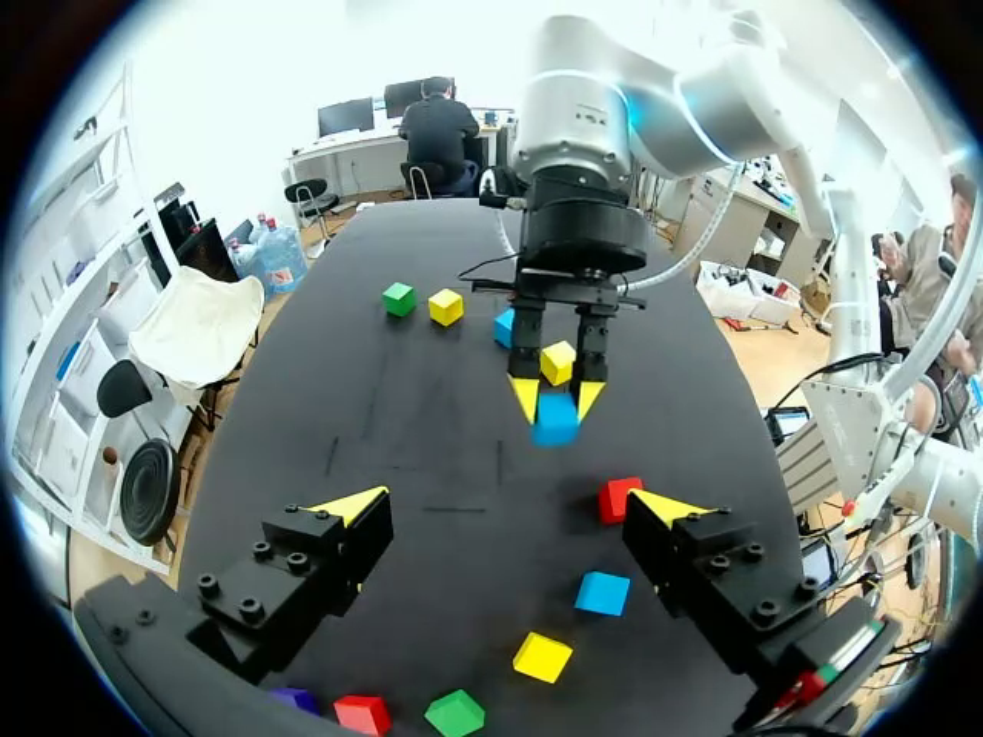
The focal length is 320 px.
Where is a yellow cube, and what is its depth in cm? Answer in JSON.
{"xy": [446, 303], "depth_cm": 37.6}
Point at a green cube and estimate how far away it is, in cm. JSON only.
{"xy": [397, 298], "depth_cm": 38.2}
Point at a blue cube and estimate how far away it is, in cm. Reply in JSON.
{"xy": [602, 594], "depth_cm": 18.6}
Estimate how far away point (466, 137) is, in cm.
158.6
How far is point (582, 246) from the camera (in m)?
0.160
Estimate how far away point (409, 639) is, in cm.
18.0
